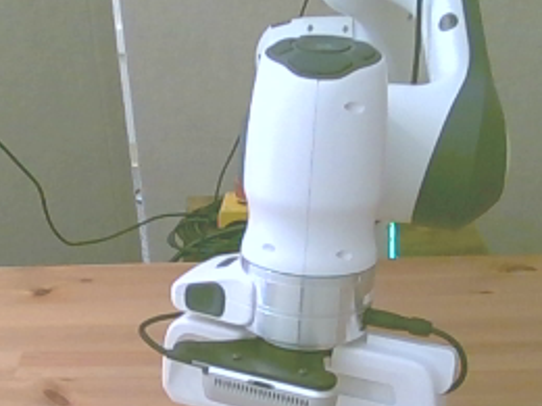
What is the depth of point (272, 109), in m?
0.468
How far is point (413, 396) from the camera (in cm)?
51.3
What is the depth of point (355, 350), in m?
0.521
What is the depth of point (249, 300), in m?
0.517
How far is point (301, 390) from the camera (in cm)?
54.9
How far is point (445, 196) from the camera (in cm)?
54.2
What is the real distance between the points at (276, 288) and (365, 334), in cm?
7.2
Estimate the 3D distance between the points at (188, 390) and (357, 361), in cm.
13.3
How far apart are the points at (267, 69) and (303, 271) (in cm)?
11.9
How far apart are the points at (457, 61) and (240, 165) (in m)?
0.170
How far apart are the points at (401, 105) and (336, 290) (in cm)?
14.1
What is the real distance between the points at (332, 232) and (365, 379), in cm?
10.4
